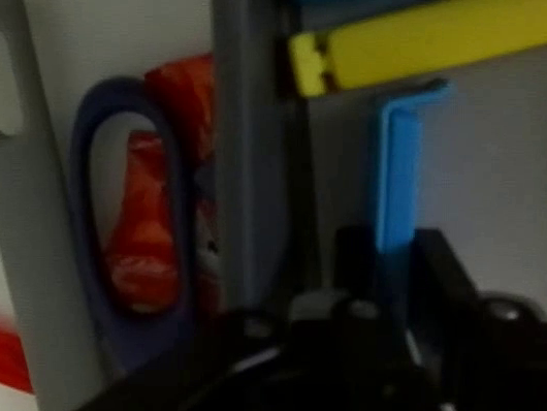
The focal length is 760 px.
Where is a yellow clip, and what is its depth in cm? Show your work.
Location: (484, 24)
Endpoints: (428, 3), (444, 68)
Span in pixels = sqrt((444 - 428)^2 + (68 - 3)^2) = 67 px
True span: about 1.4 cm
Depth = focal length * true span / span in pixels = 760 * 1.4 / 67 = 15.9 cm
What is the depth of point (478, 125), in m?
0.177
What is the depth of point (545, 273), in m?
0.184
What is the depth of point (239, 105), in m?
0.138
